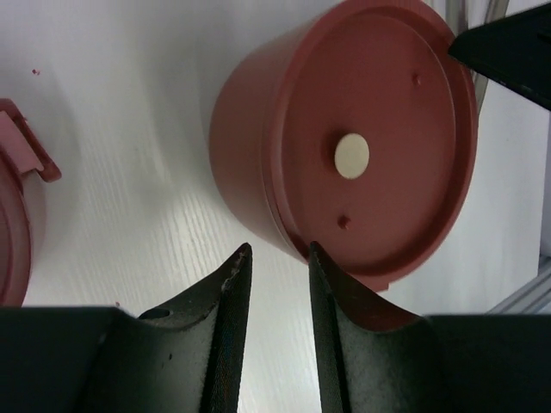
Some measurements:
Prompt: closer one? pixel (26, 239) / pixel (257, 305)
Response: pixel (26, 239)

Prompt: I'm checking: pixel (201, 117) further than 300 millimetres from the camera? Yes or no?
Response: no

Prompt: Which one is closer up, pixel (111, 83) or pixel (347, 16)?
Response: pixel (347, 16)

